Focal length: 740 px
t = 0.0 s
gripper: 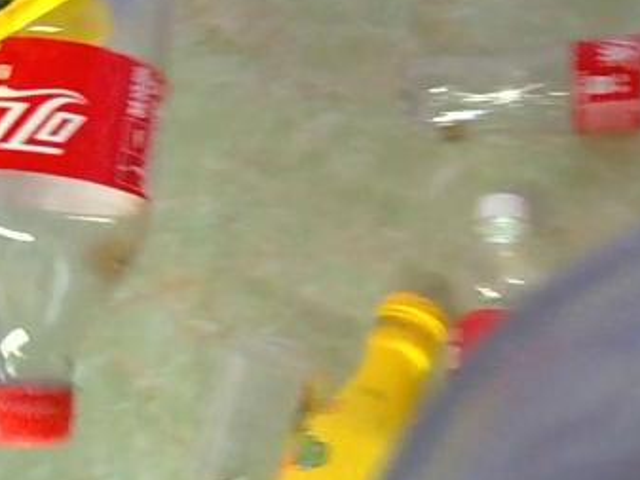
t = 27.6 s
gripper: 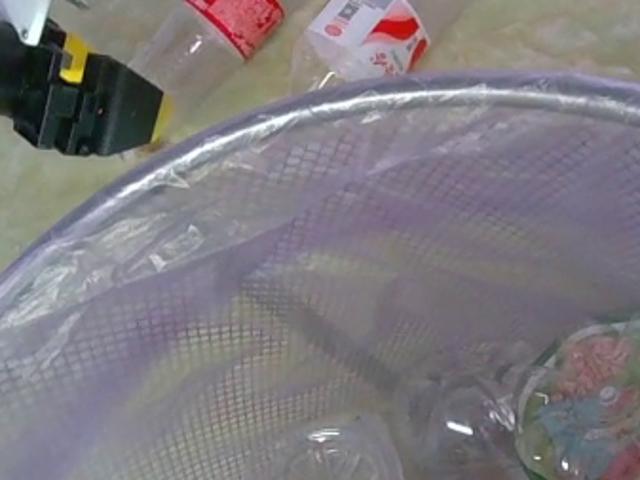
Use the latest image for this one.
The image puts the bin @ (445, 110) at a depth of 15 cm.
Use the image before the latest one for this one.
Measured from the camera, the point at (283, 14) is 67 cm away.
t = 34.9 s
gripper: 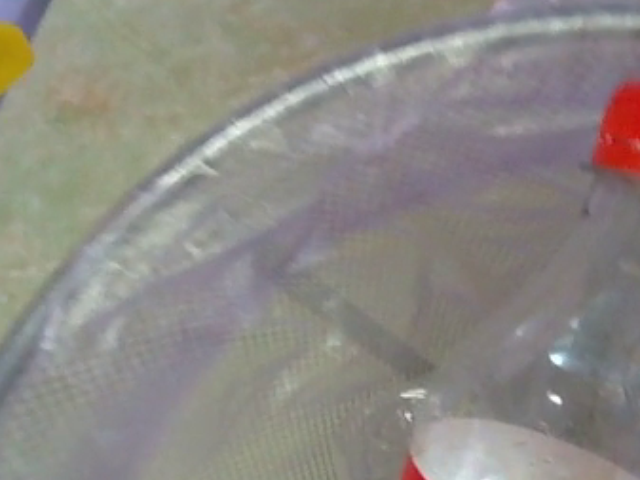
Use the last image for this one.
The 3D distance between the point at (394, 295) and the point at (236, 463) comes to 7 cm.
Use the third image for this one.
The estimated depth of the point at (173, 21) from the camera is 72 cm.
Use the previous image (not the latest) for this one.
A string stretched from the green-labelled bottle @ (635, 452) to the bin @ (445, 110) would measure 10 cm.
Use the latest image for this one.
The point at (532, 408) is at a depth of 14 cm.
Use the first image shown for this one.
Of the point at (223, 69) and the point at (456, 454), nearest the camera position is the point at (456, 454).
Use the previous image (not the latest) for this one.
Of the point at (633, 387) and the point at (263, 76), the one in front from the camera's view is the point at (633, 387).
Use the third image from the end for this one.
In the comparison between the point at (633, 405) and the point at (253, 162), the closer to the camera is the point at (633, 405).
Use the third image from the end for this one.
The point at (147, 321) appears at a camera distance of 56 cm.
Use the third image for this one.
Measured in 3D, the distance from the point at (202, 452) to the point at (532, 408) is 12 cm.
